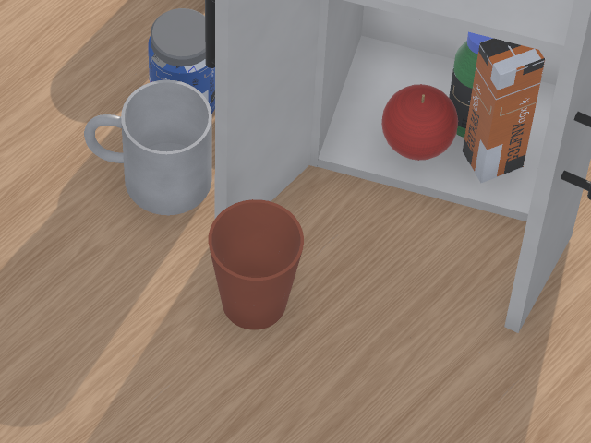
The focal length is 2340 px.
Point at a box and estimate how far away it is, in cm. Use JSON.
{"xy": [501, 107], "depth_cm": 208.9}
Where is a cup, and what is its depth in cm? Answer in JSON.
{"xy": [255, 253], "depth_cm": 211.3}
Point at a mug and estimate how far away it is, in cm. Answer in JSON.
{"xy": [162, 129], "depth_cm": 219.4}
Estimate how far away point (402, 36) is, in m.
2.259
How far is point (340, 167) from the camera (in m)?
2.199
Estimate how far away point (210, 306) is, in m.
2.124
